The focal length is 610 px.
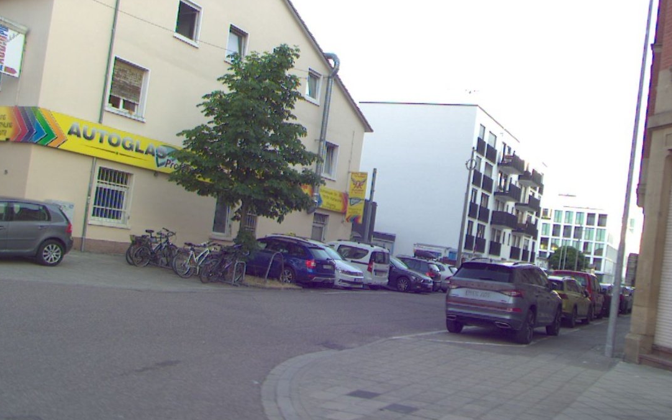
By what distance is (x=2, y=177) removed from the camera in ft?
63.7

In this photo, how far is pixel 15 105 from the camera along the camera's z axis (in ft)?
63.6

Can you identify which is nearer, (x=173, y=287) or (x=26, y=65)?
(x=173, y=287)

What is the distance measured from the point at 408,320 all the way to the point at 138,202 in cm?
1123

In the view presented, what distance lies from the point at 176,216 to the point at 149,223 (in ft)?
4.04

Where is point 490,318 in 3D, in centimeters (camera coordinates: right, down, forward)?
(312, 210, 1203)

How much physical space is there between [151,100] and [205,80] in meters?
2.71

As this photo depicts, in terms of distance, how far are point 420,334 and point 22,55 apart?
14.7m

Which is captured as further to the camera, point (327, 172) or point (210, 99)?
point (327, 172)

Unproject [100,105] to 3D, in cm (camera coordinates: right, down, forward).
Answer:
(-748, -319, 2043)

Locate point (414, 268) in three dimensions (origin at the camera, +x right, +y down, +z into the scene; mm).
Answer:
(3741, 2667, 28698)

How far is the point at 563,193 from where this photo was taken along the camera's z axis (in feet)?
143

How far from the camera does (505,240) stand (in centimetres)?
6608

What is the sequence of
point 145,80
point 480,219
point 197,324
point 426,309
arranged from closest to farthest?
point 197,324
point 426,309
point 145,80
point 480,219

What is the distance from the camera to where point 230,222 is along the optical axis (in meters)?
26.0

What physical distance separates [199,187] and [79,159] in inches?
149

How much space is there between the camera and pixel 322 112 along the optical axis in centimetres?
3044

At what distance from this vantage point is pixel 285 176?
19376 millimetres

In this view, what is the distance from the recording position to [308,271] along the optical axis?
20297mm

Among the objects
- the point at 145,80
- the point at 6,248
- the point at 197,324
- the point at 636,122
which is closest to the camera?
the point at 197,324

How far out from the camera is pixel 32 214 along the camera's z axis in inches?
645

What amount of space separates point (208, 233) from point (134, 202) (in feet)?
11.9
